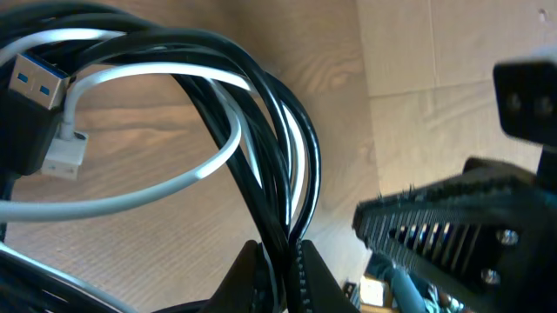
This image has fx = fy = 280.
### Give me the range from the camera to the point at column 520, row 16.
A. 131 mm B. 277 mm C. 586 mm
C

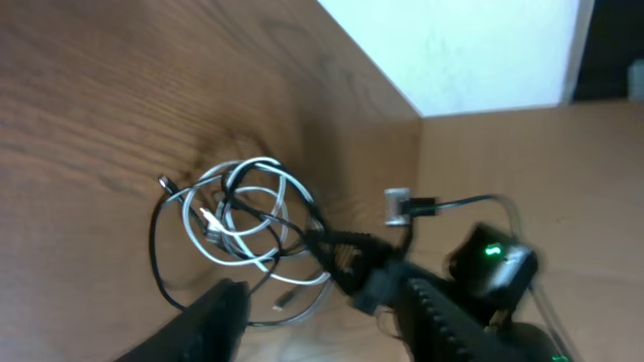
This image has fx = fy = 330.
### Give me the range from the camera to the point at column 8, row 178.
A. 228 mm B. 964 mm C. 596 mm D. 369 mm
A

